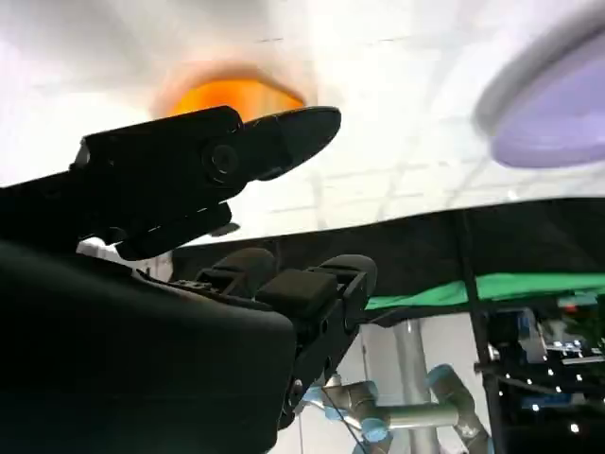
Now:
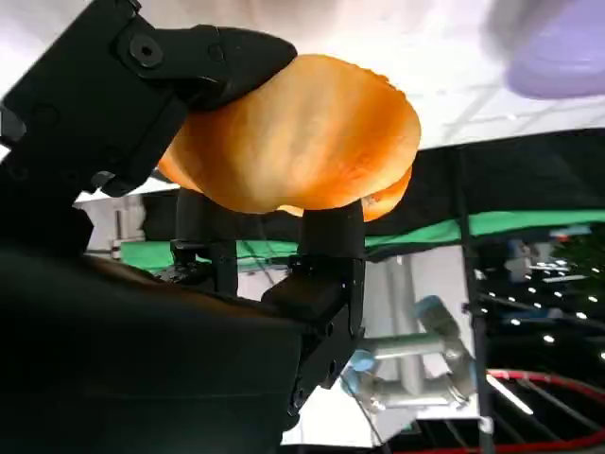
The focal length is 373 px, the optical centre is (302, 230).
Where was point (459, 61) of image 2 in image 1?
[457, 139]
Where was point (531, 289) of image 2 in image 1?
[549, 372]
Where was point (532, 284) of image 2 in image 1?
[550, 365]
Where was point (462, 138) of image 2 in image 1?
[464, 202]
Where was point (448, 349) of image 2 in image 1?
[463, 423]
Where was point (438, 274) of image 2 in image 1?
[449, 343]
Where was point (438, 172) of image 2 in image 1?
[444, 237]
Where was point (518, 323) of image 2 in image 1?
[538, 408]
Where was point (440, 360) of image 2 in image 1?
[456, 437]
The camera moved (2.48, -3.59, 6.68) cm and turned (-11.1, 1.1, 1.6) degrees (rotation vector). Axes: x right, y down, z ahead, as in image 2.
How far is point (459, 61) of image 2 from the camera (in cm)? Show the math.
In image 1: (457, 139)
Lens distortion: small
Without the rotation = (457, 139) rotated by (11.1, -1.1, -1.6) degrees = (456, 54)
Parallax in y = 54 − 61 = -7 px, too small to triangulate
Depth ≈ 24.8 cm
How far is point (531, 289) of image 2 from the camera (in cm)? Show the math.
In image 1: (549, 372)
Lens distortion: small
Without the rotation = (549, 372) rotated by (11.1, -1.1, -1.6) degrees = (530, 287)
Parallax in y = 287 − 289 = -2 px, too small to triangulate
Depth ≈ 469.8 cm
